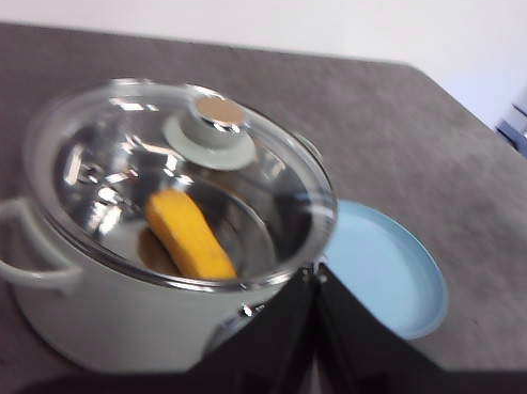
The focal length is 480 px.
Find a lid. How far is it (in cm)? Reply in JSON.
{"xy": [117, 143], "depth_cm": 41.2}
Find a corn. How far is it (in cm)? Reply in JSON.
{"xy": [175, 218], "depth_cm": 39.9}
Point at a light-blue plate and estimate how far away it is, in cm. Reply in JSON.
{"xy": [381, 261], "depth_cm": 58.4}
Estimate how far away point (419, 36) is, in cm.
118.0
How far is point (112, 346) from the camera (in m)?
0.322
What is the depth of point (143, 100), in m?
0.428
